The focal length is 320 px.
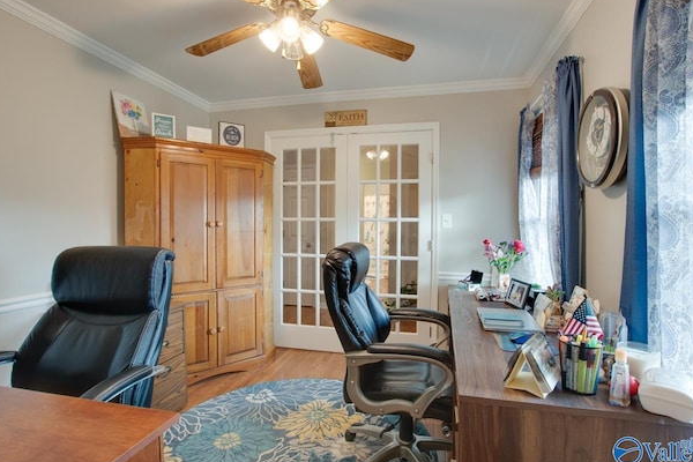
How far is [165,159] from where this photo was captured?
241 centimetres

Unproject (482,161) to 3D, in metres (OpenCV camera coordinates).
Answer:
(1.17, -0.60, 2.74)

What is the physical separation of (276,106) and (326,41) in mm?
1166

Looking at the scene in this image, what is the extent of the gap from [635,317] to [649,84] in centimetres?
76

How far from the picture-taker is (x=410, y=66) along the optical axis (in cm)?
246

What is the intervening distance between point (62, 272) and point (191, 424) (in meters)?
1.19

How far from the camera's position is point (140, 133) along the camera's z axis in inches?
101

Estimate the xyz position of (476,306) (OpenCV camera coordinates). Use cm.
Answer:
(77, 45, 189)

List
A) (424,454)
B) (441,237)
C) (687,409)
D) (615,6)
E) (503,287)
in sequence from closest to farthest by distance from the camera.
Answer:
1. (687,409)
2. (615,6)
3. (424,454)
4. (503,287)
5. (441,237)

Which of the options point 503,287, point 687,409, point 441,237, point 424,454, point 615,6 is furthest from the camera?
point 441,237

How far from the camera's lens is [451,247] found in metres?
2.81

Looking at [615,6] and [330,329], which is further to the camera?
[330,329]

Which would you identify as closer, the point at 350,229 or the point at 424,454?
the point at 424,454

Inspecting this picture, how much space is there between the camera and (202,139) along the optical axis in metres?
2.62

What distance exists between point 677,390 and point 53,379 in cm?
200

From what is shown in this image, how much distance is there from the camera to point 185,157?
2472 mm

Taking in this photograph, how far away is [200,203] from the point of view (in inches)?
99.5

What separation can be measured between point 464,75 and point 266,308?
2610 mm

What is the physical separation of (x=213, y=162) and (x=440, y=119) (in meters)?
1.94

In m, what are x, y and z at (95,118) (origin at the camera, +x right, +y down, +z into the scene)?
(-1.74, -0.78, 2.30)

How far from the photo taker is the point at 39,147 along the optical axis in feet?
6.48

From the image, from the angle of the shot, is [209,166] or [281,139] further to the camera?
[281,139]

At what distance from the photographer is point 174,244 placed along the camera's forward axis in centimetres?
244
